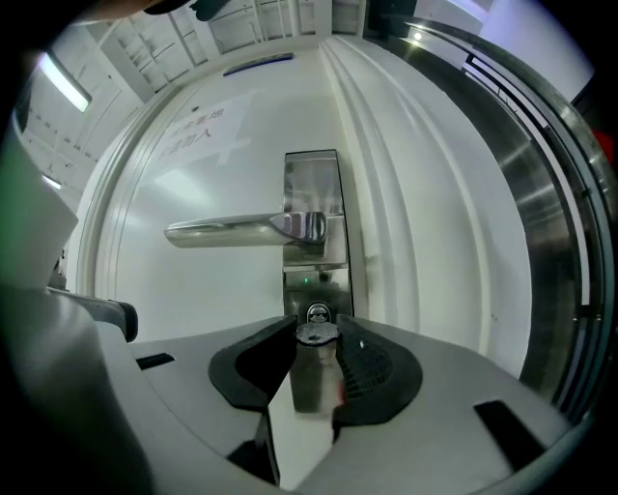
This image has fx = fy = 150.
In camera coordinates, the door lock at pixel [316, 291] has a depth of 13 centimeters.
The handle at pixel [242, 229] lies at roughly 9 centimeters from the camera.
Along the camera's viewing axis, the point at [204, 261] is 16 centimeters out.
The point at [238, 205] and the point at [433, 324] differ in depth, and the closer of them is the point at [433, 324].
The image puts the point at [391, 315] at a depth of 10 centimeters.
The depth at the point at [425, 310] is 9 centimeters.
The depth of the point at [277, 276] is 15 centimeters.
